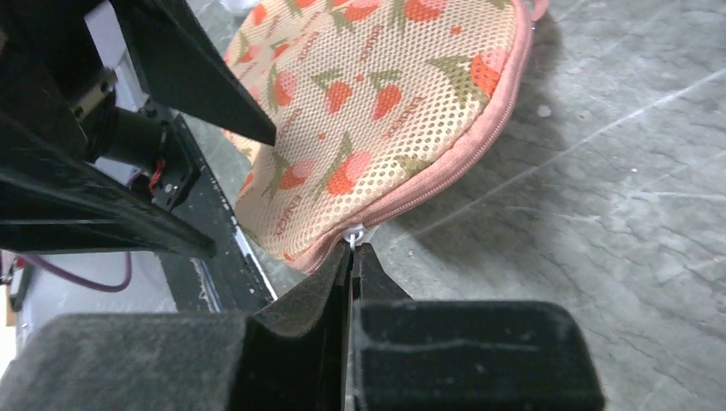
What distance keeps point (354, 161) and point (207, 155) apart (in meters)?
0.316

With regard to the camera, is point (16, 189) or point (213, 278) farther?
point (213, 278)

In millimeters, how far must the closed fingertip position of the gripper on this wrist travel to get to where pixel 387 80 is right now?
78

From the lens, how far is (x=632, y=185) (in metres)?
0.177

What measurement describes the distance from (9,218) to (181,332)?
0.519 ft

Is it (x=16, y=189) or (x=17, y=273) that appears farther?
(x=17, y=273)

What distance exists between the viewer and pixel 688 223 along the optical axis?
162mm

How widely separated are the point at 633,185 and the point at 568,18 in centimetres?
10.4

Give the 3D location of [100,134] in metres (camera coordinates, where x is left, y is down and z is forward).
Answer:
(0.290, -0.074, 0.396)

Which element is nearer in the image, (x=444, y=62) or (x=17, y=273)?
(x=444, y=62)

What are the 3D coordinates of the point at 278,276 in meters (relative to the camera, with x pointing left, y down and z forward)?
(0.075, 0.061, 0.307)

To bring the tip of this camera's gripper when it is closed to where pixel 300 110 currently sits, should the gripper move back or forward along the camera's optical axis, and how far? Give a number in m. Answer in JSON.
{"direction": "forward", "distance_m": 0.051}

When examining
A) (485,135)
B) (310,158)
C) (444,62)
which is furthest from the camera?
(310,158)

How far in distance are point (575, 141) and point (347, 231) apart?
0.138m

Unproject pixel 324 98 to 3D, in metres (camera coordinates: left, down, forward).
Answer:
(0.024, -0.054, 0.191)

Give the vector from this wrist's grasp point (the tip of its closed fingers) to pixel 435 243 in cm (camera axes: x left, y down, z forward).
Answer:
(-4.6, 0.6, 8.2)

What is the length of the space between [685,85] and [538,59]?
0.072 metres

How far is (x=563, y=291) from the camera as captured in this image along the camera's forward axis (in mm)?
185

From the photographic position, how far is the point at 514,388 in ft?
0.096

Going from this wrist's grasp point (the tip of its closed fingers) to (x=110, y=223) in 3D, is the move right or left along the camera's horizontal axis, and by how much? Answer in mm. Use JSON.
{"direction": "left", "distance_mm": 96}

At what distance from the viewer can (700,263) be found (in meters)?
0.157

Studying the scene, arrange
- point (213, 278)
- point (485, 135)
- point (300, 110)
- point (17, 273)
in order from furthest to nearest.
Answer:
point (17, 273)
point (213, 278)
point (300, 110)
point (485, 135)

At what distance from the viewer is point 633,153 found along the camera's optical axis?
0.179 m

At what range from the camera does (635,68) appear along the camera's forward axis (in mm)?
186

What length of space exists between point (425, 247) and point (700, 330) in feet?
0.437

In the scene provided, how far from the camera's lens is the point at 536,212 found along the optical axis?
20.0 centimetres

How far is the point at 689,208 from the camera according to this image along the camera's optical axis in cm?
16.3
